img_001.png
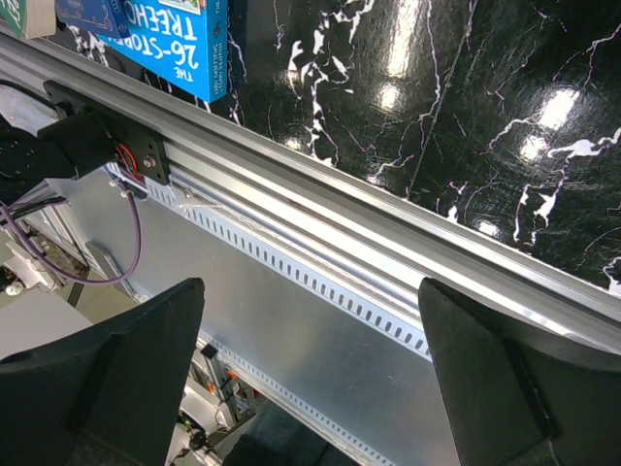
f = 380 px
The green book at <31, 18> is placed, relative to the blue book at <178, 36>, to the left in this shot.
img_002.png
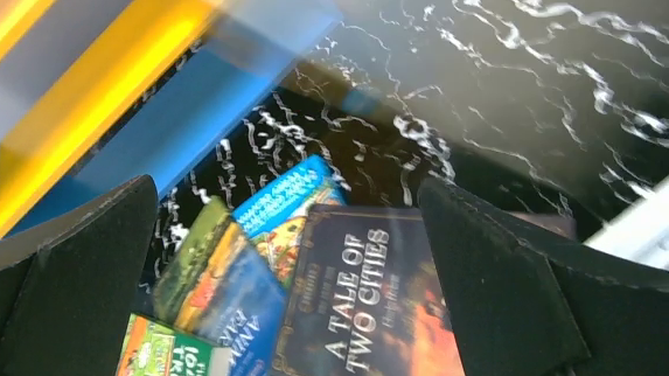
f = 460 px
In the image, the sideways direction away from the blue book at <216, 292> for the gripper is right.
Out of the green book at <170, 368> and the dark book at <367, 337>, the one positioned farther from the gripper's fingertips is the green book.
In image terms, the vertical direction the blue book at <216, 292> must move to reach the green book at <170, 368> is down.
